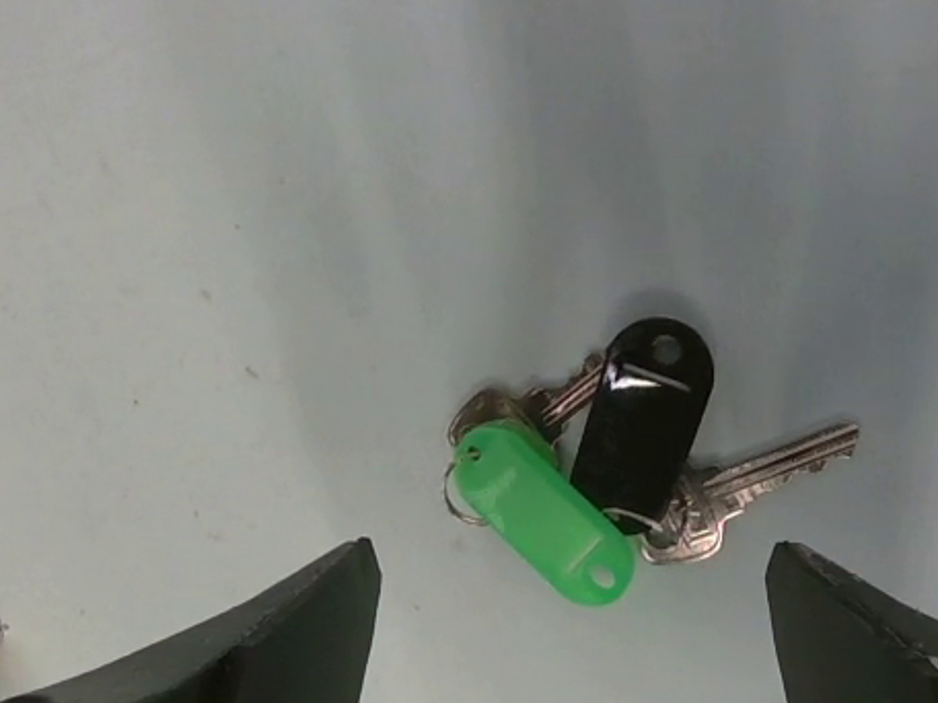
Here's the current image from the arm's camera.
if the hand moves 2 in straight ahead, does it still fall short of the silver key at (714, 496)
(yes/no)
No.
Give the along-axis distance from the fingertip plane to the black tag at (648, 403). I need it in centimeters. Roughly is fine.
3
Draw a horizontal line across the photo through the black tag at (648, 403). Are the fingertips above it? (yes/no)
No.
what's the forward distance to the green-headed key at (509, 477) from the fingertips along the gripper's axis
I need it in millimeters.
29
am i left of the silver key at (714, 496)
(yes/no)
Yes.
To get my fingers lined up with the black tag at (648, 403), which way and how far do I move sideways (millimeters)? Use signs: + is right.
15
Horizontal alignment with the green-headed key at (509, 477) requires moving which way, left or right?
left
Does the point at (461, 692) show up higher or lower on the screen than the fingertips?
Lower.
